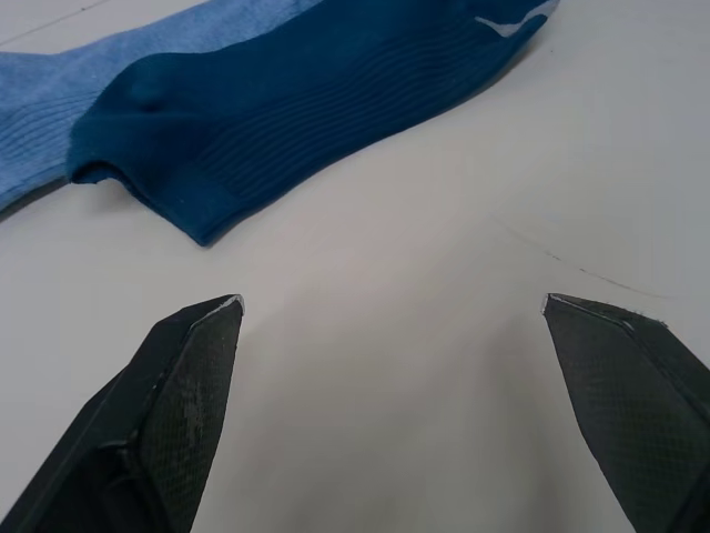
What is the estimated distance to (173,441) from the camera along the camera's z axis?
64mm

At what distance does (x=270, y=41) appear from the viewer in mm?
187

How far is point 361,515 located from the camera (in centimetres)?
9.6

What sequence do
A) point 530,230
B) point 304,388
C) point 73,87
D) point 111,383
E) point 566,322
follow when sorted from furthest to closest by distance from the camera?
point 73,87, point 530,230, point 304,388, point 566,322, point 111,383

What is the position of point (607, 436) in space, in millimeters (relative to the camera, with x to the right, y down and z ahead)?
(45, 30, 77)

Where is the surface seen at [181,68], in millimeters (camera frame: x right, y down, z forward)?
(-66, -75, 167)

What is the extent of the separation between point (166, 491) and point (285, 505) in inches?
1.50

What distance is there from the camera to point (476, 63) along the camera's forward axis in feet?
0.566

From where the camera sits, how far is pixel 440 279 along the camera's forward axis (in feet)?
0.422

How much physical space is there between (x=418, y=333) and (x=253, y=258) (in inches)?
2.22

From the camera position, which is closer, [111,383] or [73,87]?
[111,383]

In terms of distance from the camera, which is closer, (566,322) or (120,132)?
(566,322)

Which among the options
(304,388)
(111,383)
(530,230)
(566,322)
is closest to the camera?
(111,383)

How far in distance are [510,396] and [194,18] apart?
205 millimetres

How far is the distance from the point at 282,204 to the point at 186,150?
3.5cm

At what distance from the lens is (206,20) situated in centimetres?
19.8

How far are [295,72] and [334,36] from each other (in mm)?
27

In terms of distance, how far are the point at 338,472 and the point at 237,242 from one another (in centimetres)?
7.7

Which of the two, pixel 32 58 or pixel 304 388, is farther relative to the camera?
pixel 32 58

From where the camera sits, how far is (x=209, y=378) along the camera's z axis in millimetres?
80

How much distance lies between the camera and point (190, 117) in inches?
5.91

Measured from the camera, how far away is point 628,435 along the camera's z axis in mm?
71

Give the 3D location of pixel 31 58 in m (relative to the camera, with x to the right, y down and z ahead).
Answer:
(-0.144, -0.093, 0.195)
